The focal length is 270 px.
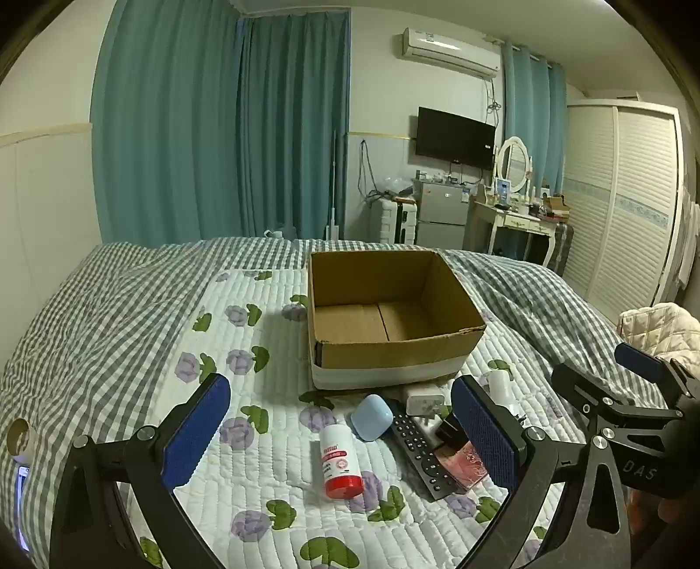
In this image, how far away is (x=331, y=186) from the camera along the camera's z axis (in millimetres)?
2133

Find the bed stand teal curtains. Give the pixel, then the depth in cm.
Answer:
(218,131), 148.7 cm

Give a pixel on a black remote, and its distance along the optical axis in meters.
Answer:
(422,450), 0.255 meters

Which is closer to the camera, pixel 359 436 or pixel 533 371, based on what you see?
pixel 359 436

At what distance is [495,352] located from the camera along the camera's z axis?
0.377 m

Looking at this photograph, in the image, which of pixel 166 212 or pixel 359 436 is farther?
pixel 166 212

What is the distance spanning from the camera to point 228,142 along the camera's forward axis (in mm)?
1694

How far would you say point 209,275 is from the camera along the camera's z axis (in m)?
0.493

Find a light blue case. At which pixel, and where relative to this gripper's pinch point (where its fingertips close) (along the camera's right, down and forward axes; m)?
(371,416), offset (0.037, 0.096, 0.150)

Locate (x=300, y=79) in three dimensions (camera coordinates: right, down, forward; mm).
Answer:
(-313, -1797, 1641)

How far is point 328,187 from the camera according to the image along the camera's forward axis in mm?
2130

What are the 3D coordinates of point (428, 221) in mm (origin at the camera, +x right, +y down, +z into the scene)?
(646, -566, 1818)

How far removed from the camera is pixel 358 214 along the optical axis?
2191 millimetres

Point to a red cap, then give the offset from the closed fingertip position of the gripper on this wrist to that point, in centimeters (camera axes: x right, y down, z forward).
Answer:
(343, 487), offset (0.4, 13.1, 6.5)

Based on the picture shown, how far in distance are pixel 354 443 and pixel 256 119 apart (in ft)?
7.727

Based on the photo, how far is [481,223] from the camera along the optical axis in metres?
1.962

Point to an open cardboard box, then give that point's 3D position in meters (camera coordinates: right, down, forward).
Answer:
(390, 314), at (0.088, 0.026, 0.463)

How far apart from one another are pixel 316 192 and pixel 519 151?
1889 mm

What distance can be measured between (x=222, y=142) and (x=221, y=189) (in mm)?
369

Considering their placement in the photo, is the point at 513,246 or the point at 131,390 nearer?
the point at 131,390

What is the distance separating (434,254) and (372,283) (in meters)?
0.118

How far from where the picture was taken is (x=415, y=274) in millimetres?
454
